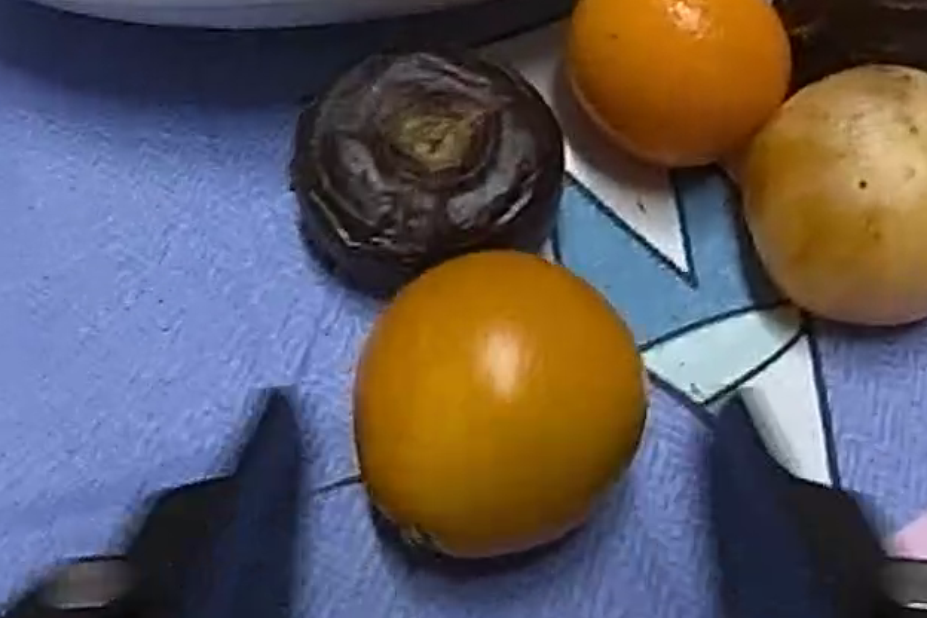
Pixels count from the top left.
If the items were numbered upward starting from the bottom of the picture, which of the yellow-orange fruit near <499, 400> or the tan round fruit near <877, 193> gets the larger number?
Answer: The tan round fruit.
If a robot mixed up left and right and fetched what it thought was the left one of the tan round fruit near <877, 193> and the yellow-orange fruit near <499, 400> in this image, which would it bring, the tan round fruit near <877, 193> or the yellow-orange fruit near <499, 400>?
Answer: The tan round fruit.
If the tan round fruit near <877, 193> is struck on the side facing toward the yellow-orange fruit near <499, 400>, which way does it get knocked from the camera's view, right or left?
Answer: Right.
